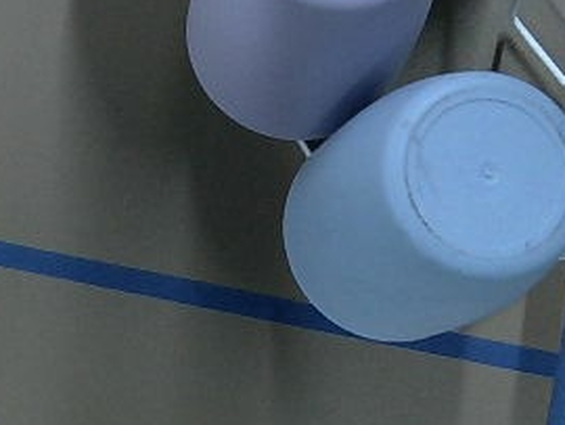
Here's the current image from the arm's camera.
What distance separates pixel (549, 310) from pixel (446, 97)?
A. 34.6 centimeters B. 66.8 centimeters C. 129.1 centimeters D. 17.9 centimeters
D
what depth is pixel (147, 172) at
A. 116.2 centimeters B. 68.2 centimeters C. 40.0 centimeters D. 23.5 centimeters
C
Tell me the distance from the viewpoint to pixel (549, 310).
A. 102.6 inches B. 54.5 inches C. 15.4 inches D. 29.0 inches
C
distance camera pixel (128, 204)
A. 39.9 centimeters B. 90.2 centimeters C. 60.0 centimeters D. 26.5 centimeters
A
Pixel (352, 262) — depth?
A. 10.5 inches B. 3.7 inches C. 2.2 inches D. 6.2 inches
A
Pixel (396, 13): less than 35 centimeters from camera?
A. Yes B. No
A
